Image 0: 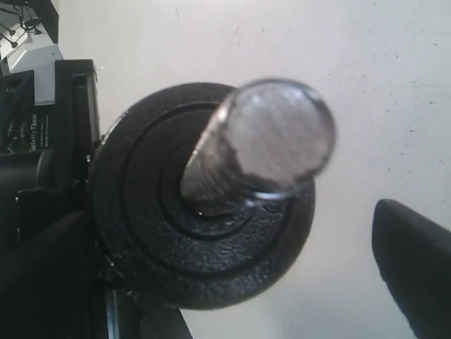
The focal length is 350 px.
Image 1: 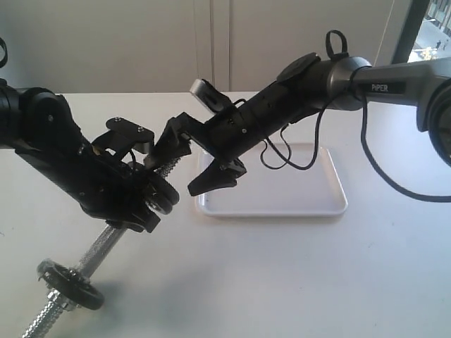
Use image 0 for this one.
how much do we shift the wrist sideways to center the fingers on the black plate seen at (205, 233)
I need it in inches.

0.2 inches left

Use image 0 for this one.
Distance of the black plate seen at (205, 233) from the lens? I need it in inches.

3.9 inches

